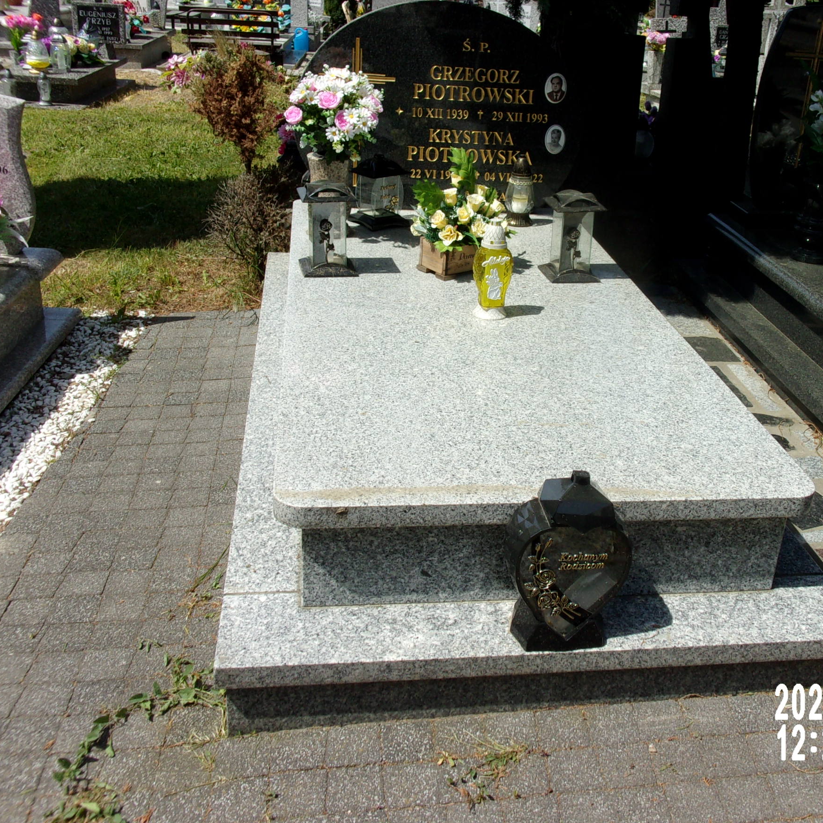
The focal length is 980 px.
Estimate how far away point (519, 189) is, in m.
3.88
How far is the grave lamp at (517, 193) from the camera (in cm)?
394.3
